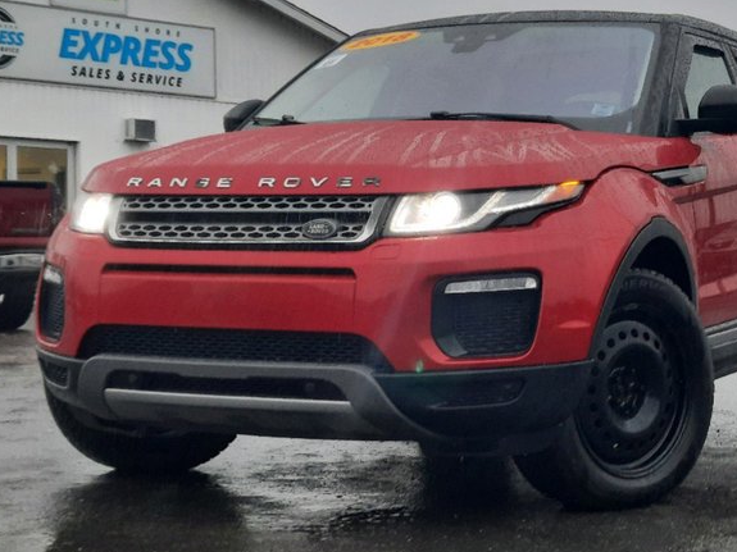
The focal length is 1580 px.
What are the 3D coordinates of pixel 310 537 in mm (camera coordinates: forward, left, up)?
(4885, 177, -805)

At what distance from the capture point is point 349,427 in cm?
474

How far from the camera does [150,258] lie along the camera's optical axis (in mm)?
5027

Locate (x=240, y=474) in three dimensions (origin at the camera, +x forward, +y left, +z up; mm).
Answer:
(6091, 491, -762)

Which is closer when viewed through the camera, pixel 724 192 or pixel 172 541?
pixel 172 541

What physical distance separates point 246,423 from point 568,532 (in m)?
1.06

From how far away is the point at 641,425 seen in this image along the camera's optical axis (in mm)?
5312

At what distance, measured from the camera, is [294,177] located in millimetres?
4862

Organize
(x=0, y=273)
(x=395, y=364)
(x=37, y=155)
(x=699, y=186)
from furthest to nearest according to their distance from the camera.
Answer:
(x=37, y=155), (x=0, y=273), (x=699, y=186), (x=395, y=364)

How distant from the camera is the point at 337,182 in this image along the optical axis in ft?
15.7

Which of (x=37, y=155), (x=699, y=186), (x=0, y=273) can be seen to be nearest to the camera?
(x=699, y=186)

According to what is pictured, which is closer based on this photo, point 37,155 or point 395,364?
point 395,364

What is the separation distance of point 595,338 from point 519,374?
0.32 metres

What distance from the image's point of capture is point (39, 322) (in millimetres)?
5555

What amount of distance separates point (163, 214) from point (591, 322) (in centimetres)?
140

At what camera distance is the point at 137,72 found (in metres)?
24.2

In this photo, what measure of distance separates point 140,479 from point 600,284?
203cm

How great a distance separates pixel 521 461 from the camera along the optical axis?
16.8 feet

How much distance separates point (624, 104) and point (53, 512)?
2.49 m

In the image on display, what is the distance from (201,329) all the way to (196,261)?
212 millimetres

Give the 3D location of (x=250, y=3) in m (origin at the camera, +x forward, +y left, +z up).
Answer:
(25.81, 1.92, 4.44)

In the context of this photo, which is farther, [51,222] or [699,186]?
[51,222]

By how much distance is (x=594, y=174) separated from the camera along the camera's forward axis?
5095 millimetres
